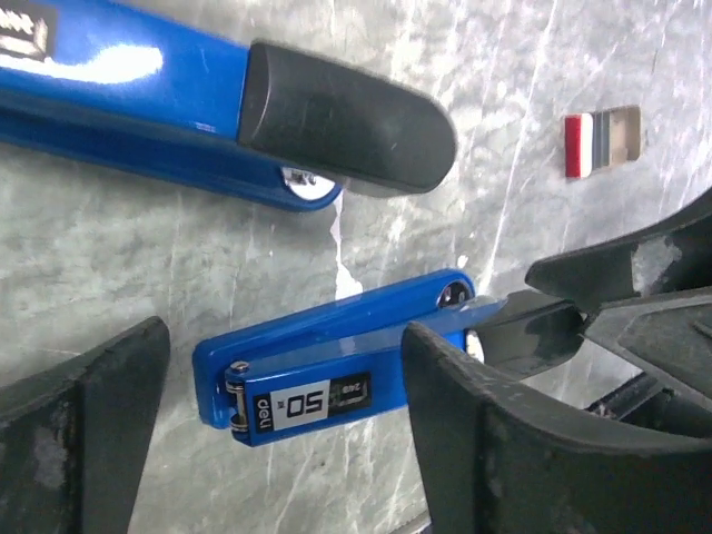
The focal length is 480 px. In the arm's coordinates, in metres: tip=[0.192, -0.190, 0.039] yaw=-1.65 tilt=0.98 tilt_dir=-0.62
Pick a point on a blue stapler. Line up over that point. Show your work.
Blue stapler: at (77, 78)
Going straight down, the gripper lands at: (233, 310)
Gap right in the image ≈ -0.061 m
Gap up in the image ≈ 0.060 m
Image right, in the arm's axes = (cos(yaw), sin(yaw)) = (cos(-1.65), sin(-1.65)) = (-0.079, -0.997)
Image up, in the arm's axes = (-sin(yaw), cos(yaw)) = (0.997, -0.079)
Move = gap right · image right + gap up · image up = -0.061 · (-0.079, -0.997) + 0.060 · (0.997, -0.079) = (0.065, 0.056) m
Goal = tip + move = (0.192, -0.190) + (0.065, 0.056) = (0.257, -0.134) m
Distance to move = √(0.065² + 0.056²) = 0.086 m
Already lined up (within 0.02 m)? 0.086 ≥ 0.02, so no
